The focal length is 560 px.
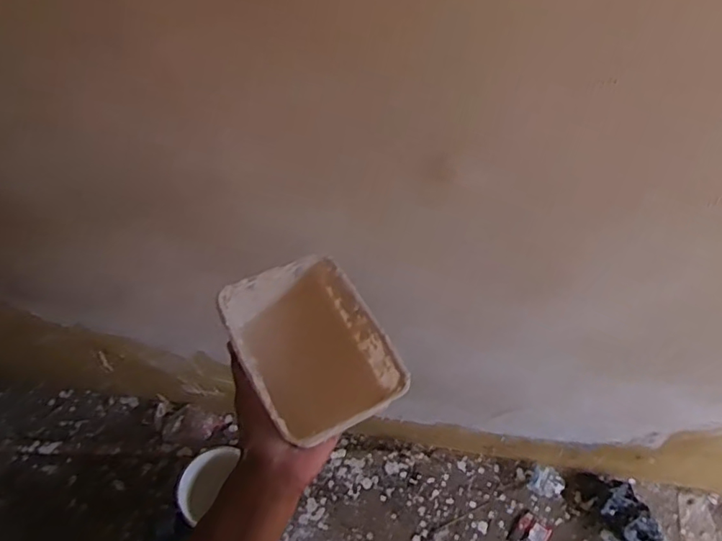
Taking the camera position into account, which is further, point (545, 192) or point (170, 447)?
point (170, 447)

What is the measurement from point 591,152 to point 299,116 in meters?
0.292

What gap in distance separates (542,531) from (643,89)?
49.16 inches

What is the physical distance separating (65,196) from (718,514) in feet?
5.336

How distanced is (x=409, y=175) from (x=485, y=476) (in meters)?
1.118

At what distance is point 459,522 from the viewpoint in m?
1.403

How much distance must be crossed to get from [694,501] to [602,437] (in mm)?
495

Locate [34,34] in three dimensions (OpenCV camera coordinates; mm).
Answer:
(-274, -199, 491)

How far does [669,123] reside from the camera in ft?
1.603

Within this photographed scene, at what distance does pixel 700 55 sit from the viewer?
0.439 metres

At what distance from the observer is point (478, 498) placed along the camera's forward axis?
1432 millimetres

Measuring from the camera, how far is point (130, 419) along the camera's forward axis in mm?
1498

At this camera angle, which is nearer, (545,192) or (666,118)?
(666,118)

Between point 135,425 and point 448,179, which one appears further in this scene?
point 135,425

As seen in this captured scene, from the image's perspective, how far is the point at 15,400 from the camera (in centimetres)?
151.6

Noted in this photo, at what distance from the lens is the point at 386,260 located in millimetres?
675

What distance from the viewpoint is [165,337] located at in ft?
3.411

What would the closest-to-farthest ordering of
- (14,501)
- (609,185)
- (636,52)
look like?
(636,52)
(609,185)
(14,501)

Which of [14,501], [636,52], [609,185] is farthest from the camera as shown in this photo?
[14,501]

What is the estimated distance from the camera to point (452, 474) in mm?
1463

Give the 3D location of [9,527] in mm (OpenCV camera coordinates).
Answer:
(-817, 601, 1367)

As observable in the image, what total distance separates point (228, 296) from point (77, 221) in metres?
0.360

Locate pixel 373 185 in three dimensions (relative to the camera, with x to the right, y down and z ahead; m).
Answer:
(0.014, -0.093, 0.605)
